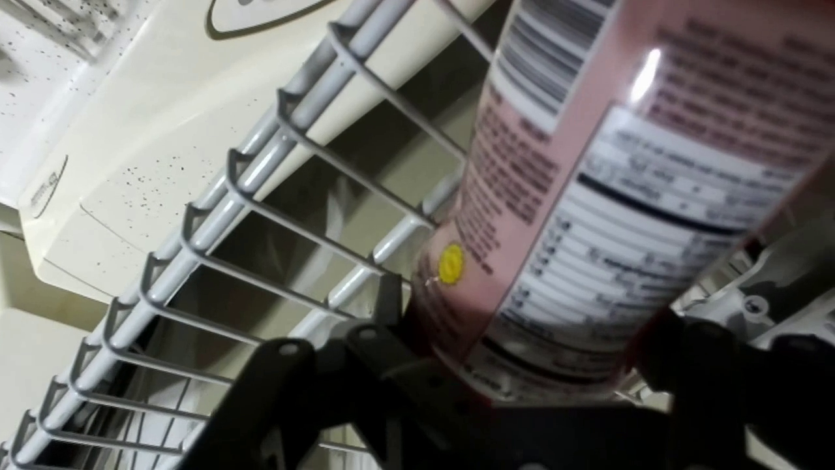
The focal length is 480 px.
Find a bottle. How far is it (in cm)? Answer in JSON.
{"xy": [653, 134], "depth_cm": 8.1}
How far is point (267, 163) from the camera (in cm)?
13.4
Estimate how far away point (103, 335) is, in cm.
16.2
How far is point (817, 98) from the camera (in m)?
0.075
